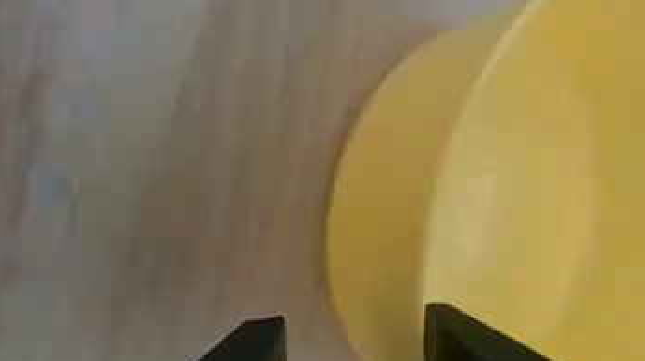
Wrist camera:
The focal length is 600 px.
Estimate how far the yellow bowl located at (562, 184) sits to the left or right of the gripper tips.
right: 6.7 centimeters
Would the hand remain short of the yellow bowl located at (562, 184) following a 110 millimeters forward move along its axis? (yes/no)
no
